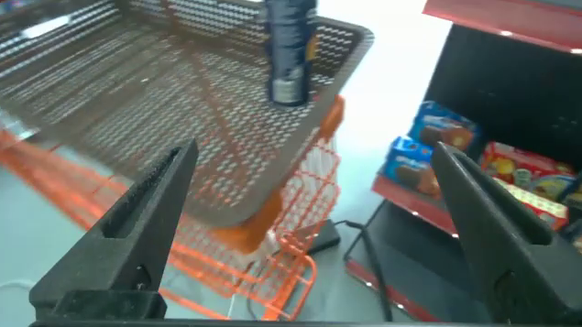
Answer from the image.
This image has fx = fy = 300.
For this image, determine the depth of the spot at pixel 252,38. (Unit: meters) A rough figure will do.
The estimated depth of the spot at pixel 252,38 from the camera is 0.49 meters.
For this image, determine the depth of the spot at pixel 362,223. (Unit: meters) A rough figure will do.
The estimated depth of the spot at pixel 362,223 from the camera is 1.13 meters.
For this image, determine the depth of the spot at pixel 373,113. (Unit: meters) A rough figure will do.
The estimated depth of the spot at pixel 373,113 from the camera is 1.54 meters.
For this image, determine the depth of the spot at pixel 546,250. (Unit: meters) A rough figure will do.
The estimated depth of the spot at pixel 546,250 from the camera is 0.08 meters.
For this image, determine the depth of the spot at pixel 328,288. (Unit: meters) A rough figure will do.
The estimated depth of the spot at pixel 328,288 from the camera is 0.99 meters.
For this image, determine the depth of the spot at pixel 46,41. (Unit: meters) A rough figure will do.
The estimated depth of the spot at pixel 46,41 from the camera is 0.50 meters.
